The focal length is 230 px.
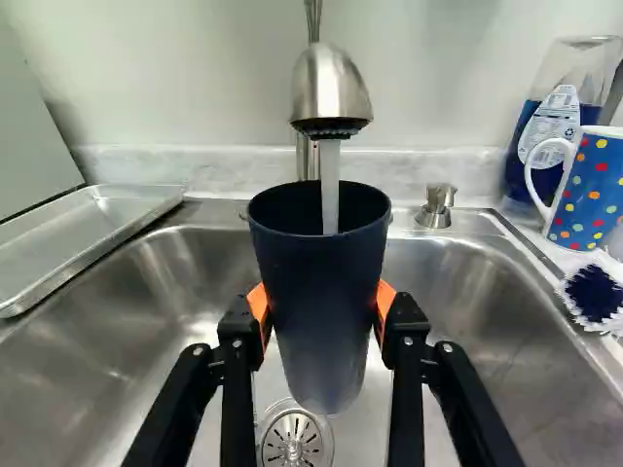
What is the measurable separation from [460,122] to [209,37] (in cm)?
43.3

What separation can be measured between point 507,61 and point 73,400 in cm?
74.2

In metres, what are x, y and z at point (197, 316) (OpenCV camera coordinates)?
(-0.233, 0.138, 0.440)

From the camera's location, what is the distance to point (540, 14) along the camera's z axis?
11.89 inches

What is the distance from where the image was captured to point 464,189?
1.371 feet

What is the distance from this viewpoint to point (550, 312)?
0.23 meters

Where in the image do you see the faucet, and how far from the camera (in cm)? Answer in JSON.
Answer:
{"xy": [332, 92], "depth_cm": 12.6}

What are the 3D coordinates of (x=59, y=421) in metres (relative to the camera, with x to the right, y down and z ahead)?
(-0.297, 0.203, 0.251)

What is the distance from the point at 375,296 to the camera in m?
0.12

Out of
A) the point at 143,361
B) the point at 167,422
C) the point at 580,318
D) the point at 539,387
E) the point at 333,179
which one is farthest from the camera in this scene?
the point at 143,361

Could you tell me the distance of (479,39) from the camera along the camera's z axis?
328 millimetres

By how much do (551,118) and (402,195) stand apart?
0.22 m

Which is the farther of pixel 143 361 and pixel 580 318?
pixel 143 361

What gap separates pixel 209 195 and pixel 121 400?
36.4 centimetres

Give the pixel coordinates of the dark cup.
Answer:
(321, 291)

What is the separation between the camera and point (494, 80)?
0.35m

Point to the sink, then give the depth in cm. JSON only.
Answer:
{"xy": [175, 282], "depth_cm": 41.1}

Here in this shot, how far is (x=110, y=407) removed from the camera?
0.31 meters

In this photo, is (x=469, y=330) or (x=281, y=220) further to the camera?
(x=469, y=330)

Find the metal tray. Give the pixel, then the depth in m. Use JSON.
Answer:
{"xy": [78, 229], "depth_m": 0.436}

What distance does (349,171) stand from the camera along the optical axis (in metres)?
0.43
